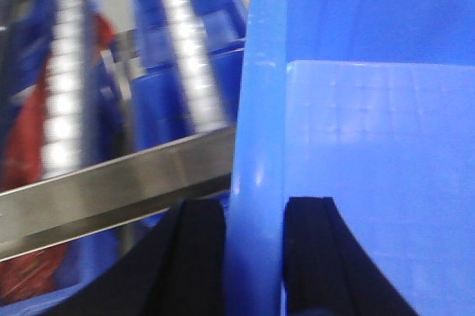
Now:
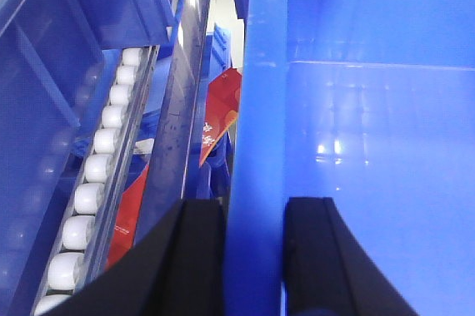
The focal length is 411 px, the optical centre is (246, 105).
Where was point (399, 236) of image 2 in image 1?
[389, 166]
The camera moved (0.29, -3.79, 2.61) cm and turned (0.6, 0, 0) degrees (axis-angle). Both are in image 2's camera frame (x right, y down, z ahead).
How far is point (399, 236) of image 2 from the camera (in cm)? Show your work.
In image 1: (389, 166)
Lens distortion: small
Corrected for the turn = (389, 166) rotated by (-0.6, 0, 0) degrees = (389, 170)
Shift in y = 170 − 236 = -66 px
Pixels from centre = 170 − 105 = 65 px
Depth = (focal length × move down − pixels from centre × move ahead) / shift = (411 × (-3.79) − 65 × 2.61) / (-66) = (-1557.69 − 169.65) / (-66) = -1727.34 / (-66) = 26.2 cm
